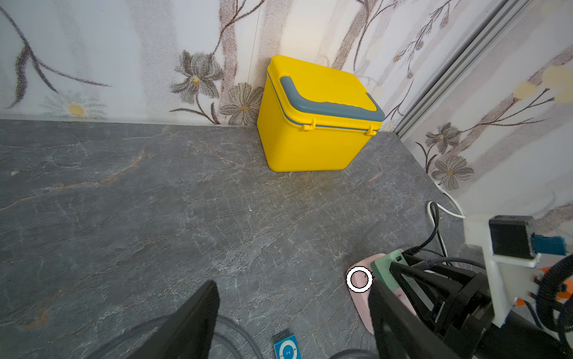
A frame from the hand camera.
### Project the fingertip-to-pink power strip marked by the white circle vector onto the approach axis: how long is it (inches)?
5.8

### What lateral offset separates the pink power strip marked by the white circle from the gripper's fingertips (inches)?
right 4.2

